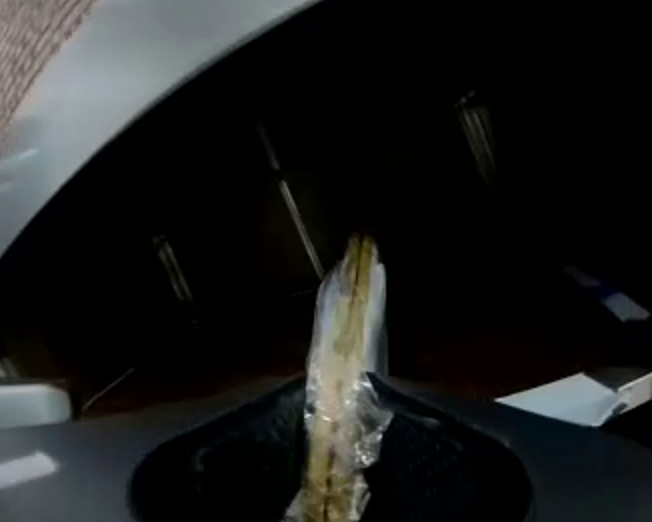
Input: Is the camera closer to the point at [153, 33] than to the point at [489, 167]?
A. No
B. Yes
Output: B
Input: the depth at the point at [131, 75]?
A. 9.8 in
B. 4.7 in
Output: B
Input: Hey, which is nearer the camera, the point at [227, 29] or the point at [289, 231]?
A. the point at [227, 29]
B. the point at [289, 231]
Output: A
